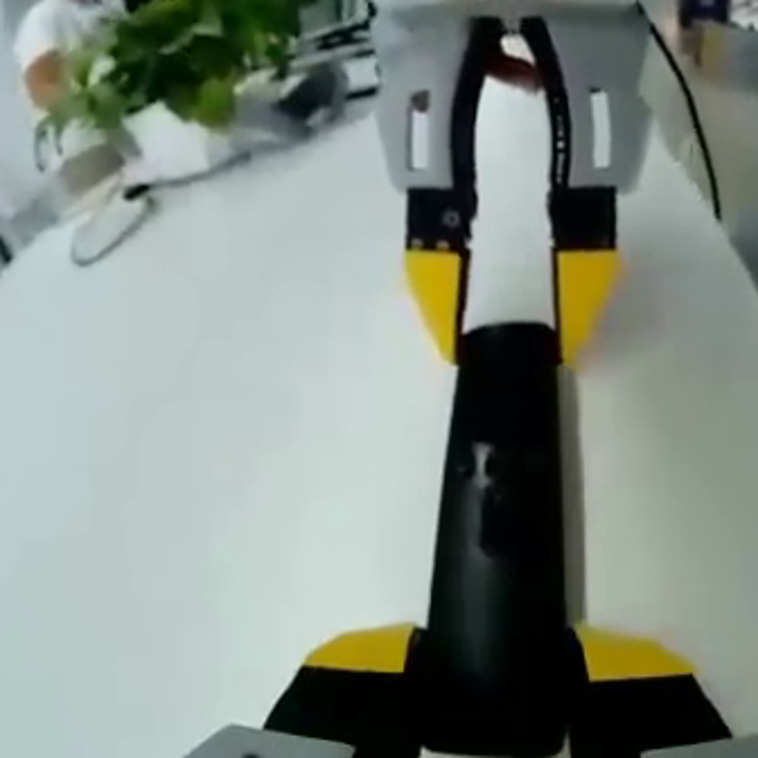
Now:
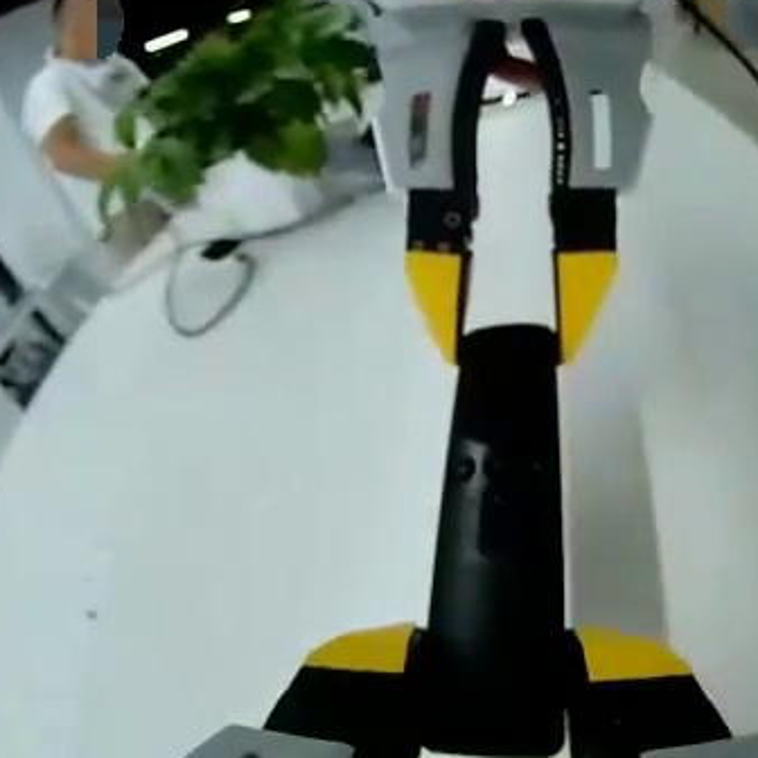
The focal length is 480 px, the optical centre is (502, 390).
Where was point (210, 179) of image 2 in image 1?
[134, 124]
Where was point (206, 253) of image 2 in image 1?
[127, 195]
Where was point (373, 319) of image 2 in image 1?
[206, 255]
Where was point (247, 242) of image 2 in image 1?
[158, 187]
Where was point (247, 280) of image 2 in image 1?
[141, 221]
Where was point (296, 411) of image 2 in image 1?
[118, 327]
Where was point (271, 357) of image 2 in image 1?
[126, 283]
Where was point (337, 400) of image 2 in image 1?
[147, 320]
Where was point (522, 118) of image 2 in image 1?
hidden
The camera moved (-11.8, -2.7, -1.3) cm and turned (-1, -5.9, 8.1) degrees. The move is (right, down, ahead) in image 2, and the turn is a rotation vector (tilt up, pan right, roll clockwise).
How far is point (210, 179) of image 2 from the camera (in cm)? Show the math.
In image 1: (134, 124)
Lens distortion: too large to triangulate
Depth ≈ 47.8 cm
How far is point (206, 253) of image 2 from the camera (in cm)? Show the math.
In image 1: (127, 195)
Lens distortion: too large to triangulate
Depth ≈ 59.2 cm
